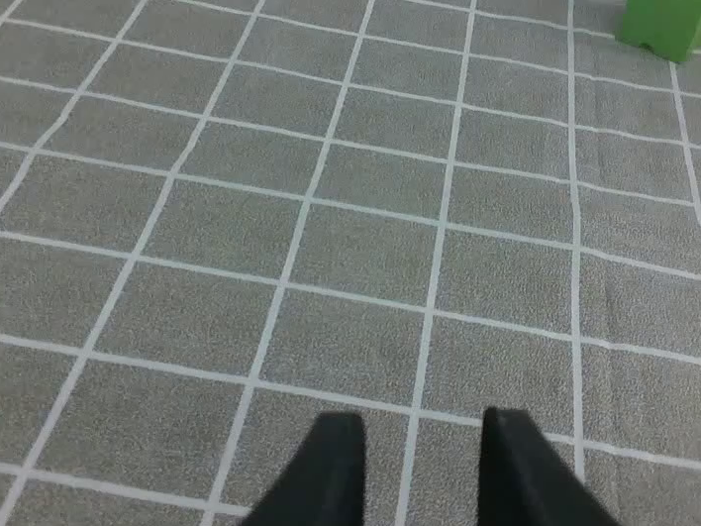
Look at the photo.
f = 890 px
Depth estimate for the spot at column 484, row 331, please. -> 10.9 inches.
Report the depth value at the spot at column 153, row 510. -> 8.9 inches.
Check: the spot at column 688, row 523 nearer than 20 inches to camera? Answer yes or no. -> Yes.
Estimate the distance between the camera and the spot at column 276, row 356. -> 10.4 inches.
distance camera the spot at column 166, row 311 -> 10.6 inches.
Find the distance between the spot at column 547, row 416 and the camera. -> 10.1 inches.
